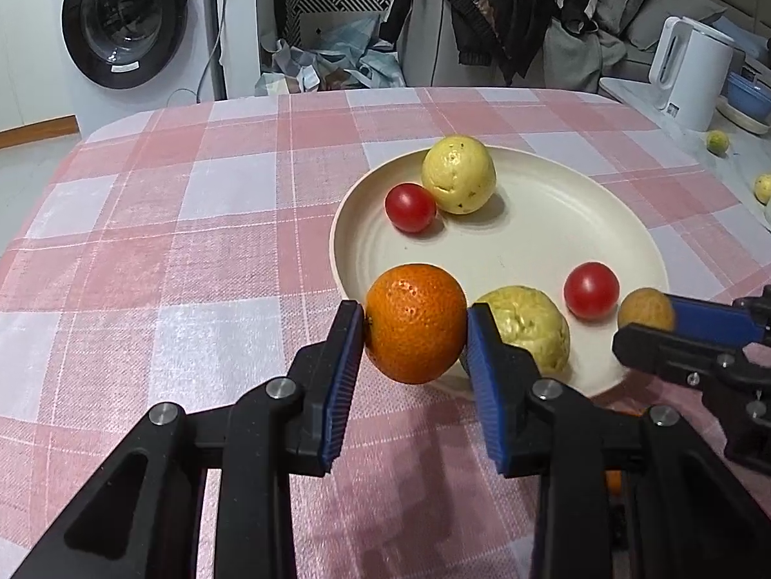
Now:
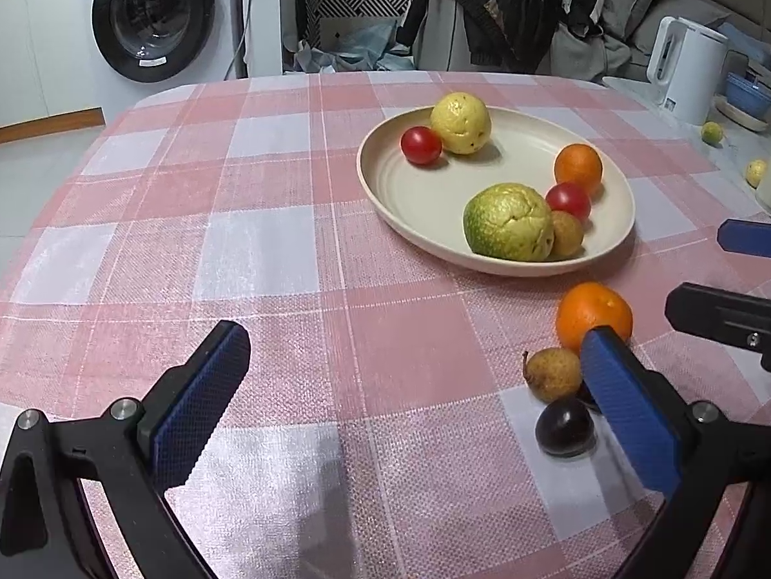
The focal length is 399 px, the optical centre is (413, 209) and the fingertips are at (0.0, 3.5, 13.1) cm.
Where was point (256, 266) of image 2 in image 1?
[215, 389]
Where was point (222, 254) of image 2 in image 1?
[174, 369]
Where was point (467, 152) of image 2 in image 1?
[467, 212]
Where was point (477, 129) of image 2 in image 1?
[478, 184]
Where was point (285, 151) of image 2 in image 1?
[246, 211]
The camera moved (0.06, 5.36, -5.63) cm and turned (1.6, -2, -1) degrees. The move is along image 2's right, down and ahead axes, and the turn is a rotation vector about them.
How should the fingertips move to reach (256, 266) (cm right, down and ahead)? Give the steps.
Same point in image 1: (215, 389)
Lens distortion: too large to triangulate
Depth by eye ≈ 21.2 cm
Right of the camera ≈ -8.9 cm
Down from the camera ≈ 3.3 cm
Offset = (right, down, depth) - fingertips = (-8.9, 3.3, 21.2) - (0.0, 3.5, 13.1) = (-8.9, -0.2, 8.1) cm
Between the fingers? no
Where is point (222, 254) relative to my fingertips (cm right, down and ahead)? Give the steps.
Same point in image 1: (174, 369)
Lens distortion: too large to triangulate
Depth by eye ≈ 21.6 cm
Right of the camera ≈ -11.4 cm
Down from the camera ≈ 2.7 cm
Offset = (right, down, depth) - fingertips = (-11.4, 2.7, 21.6) - (0.0, 3.5, 13.1) = (-11.4, -0.8, 8.5) cm
Between the fingers? no
